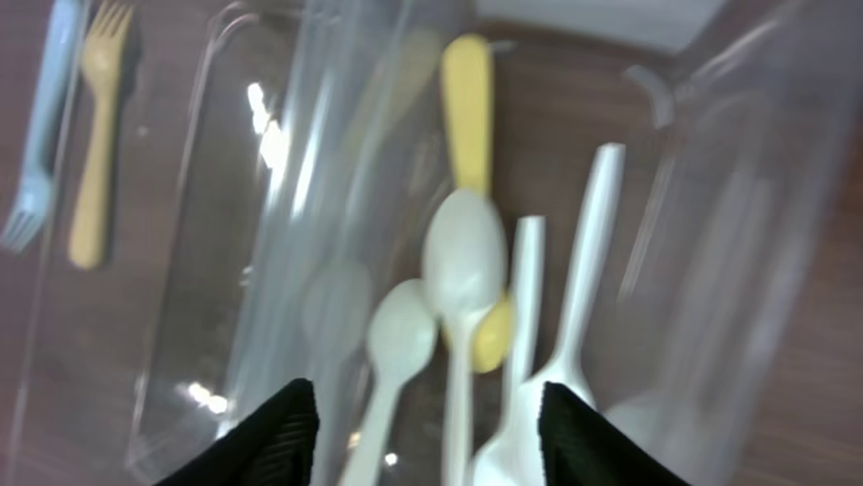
Q1. Operator here: in the gripper camera, should I jog up or down to aim at the yellow fork near 109,29?
A1. up

Q2. If the end effector travels 12 cm straight along where it's pointed, does it stop short of the yellow fork near 109,29? Yes or no?
A2. yes

Q3. Can you tell me the distance from the gripper's fingers to the yellow spoon near 465,66? Round it.
A3. 16 cm

Q4. Would you say the white spoon near 402,331 is less than 7.3 cm from the gripper's fingertips? Yes or no?
A4. no

